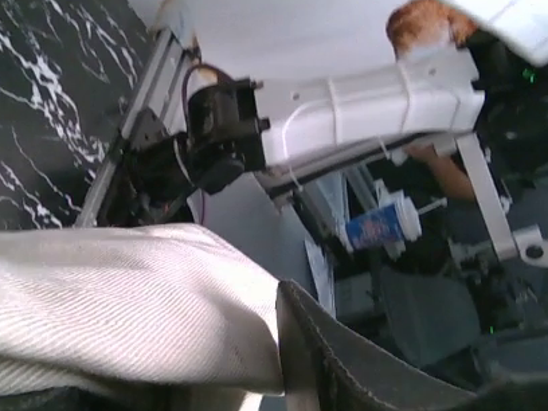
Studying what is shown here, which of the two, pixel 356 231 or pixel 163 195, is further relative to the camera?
pixel 356 231

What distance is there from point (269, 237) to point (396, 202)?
0.374 meters

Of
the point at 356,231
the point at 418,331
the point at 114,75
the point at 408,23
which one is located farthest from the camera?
the point at 418,331

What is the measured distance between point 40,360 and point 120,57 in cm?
57.6

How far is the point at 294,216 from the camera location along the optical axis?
3.185ft

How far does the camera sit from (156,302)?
10.6cm

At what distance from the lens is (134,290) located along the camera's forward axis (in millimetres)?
104

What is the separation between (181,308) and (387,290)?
6.935ft

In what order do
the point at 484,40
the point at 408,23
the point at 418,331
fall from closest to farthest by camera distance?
the point at 484,40, the point at 408,23, the point at 418,331

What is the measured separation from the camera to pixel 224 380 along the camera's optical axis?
0.362 feet

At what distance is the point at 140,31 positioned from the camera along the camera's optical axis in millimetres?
673

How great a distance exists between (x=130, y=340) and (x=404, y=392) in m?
0.051

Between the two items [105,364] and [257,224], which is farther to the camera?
[257,224]

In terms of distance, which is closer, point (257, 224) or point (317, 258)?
point (257, 224)

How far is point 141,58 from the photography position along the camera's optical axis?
25.66 inches

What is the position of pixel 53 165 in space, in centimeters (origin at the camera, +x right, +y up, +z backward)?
(-18.9, 3.4, -43.5)

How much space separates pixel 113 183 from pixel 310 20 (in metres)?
0.405

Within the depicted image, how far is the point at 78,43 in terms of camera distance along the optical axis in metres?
0.533

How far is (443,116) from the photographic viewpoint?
1.572ft

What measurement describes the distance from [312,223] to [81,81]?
2.010 ft

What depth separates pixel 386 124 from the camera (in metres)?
0.484

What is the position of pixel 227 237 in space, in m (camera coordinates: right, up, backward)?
(-0.062, -0.042, -0.691)

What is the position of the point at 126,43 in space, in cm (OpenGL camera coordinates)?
(-17.8, 19.5, -62.6)
